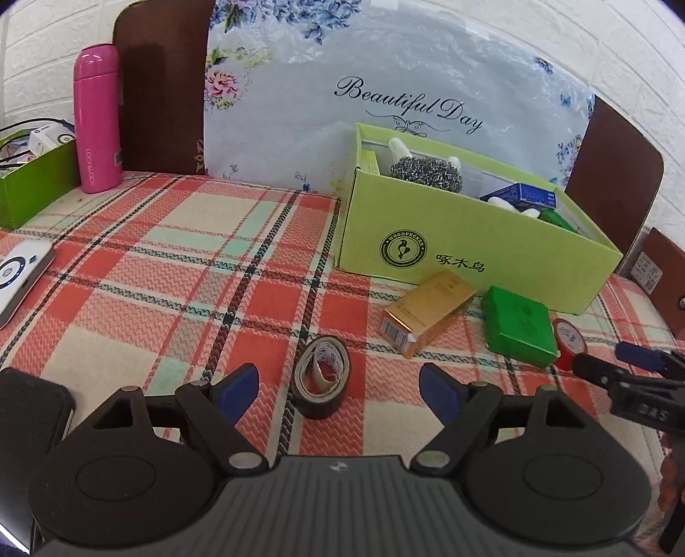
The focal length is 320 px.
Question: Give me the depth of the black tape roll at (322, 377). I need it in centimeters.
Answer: Approximately 16.5 cm.

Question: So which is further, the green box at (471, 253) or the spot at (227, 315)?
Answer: The green box at (471, 253).

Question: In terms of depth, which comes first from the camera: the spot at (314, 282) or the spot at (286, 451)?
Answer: The spot at (286, 451).

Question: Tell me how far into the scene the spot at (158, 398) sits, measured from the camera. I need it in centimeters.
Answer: Approximately 8.6 cm.

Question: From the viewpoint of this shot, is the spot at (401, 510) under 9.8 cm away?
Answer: Yes.

